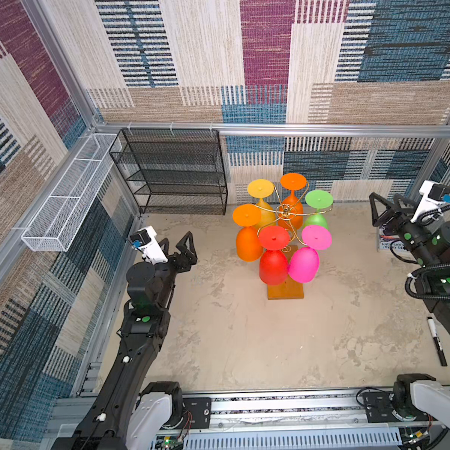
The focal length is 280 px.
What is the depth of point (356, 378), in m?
0.807
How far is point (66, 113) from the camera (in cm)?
83.8
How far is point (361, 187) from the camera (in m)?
1.222
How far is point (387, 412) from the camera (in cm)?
74.1
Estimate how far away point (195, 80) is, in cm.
85.7
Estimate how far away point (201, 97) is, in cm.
89.9
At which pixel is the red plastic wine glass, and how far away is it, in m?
(273, 266), 0.758 m
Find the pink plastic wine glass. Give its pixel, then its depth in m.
(303, 268), 0.784 m
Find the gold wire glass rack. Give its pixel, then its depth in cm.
(286, 290), 96.1 cm
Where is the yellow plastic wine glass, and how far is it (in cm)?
(261, 188), 80.6 cm
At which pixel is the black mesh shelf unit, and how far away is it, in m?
(166, 171), 1.126 m
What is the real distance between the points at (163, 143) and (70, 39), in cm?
36.4
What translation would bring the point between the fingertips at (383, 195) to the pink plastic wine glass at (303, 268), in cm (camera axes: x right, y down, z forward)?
-18.6, 19.1, 8.3
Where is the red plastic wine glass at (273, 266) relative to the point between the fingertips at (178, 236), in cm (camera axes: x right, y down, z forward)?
25.4, 8.1, -0.2
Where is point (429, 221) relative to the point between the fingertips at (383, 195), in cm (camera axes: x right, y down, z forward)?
6.0, 6.8, -9.1
